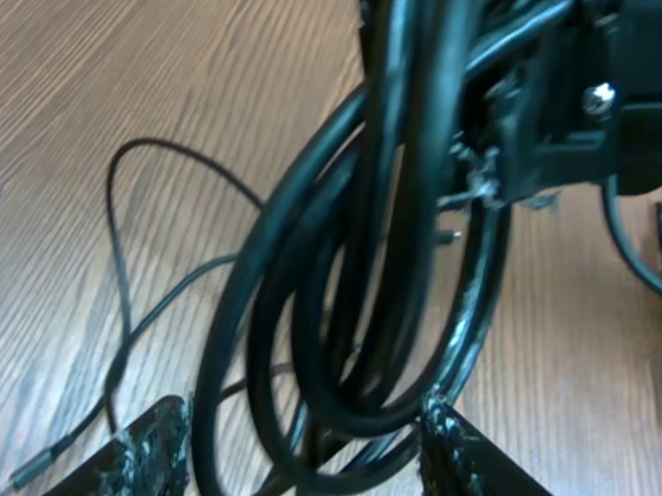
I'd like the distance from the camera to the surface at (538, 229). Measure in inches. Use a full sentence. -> The surface at (538, 229) is at a depth of 20.0 in.
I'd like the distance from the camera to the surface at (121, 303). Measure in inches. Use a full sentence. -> The surface at (121, 303) is at a depth of 14.2 in.
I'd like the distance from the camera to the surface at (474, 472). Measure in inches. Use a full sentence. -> The surface at (474, 472) is at a depth of 2.7 in.
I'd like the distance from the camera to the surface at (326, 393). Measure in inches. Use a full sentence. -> The surface at (326, 393) is at a depth of 4.5 in.
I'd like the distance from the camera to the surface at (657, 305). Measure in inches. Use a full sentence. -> The surface at (657, 305) is at a depth of 20.0 in.
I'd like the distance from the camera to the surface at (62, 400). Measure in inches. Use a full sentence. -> The surface at (62, 400) is at a depth of 12.7 in.
